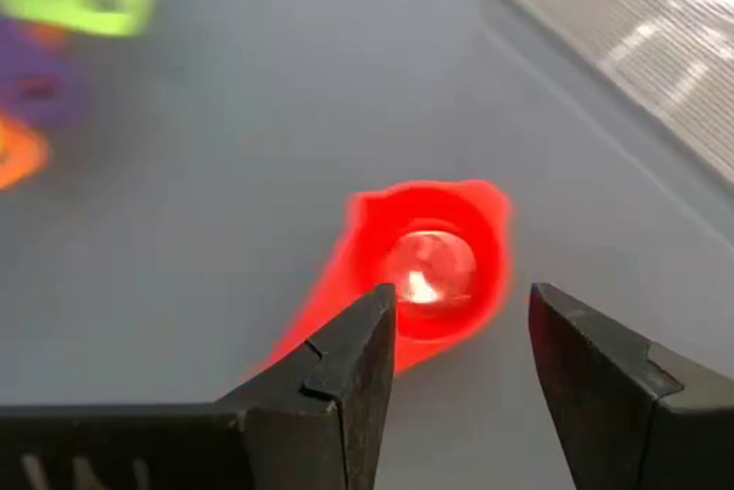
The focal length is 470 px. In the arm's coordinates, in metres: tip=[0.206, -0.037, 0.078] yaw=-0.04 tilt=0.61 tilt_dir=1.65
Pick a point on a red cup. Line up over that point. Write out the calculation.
Red cup: at (425, 266)
Spot straight below the gripper: (473, 327)
Error right in the image ≈ -0.018 m
Error up in the image ≈ 0.022 m
Image right, in the arm's axes = (cos(yaw), sin(yaw)) = (cos(-0.04), sin(-0.04)) = (0.999, -0.040)
Image up, in the arm's axes = (-sin(yaw), cos(yaw)) = (0.040, 0.999)
Move = error right × image right + error up × image up = -0.018 × (0.999, -0.040) + 0.022 × (0.040, 0.999) = (-0.017, 0.023) m
Target = tip + move = (0.206, -0.037) + (-0.017, 0.023) = (0.189, -0.014) m
Distance to move = √((-0.017)² + 0.023²) = 0.029 m
Lined up already (within 0.02 m)? 0.029 ≥ 0.02, so no
